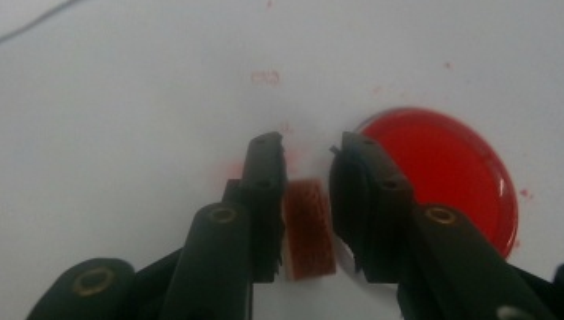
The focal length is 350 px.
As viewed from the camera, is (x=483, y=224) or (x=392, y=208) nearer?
(x=392, y=208)

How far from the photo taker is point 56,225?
0.132 m

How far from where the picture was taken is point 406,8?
194 mm

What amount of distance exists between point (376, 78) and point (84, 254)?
0.497 ft

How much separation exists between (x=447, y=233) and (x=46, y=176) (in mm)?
145

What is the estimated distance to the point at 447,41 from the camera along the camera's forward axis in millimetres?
190

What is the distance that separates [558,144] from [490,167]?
2.42 inches

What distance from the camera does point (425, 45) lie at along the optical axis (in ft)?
0.612

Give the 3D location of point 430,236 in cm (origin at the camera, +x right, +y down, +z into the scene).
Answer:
(2.9, 1.5, 6.6)

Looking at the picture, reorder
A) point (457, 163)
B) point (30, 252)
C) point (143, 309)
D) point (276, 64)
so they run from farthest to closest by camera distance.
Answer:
1. point (276, 64)
2. point (457, 163)
3. point (30, 252)
4. point (143, 309)

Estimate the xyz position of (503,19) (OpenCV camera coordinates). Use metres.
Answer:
(0.132, -0.084, 0.202)

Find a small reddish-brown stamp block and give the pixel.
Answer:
(308, 228)

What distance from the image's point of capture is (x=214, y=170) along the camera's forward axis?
147 mm

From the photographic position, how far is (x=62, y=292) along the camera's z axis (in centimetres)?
5.7

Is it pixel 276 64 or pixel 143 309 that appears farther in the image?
pixel 276 64

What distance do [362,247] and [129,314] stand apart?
0.051m

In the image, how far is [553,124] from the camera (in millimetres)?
181

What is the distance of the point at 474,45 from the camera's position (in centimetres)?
19.2
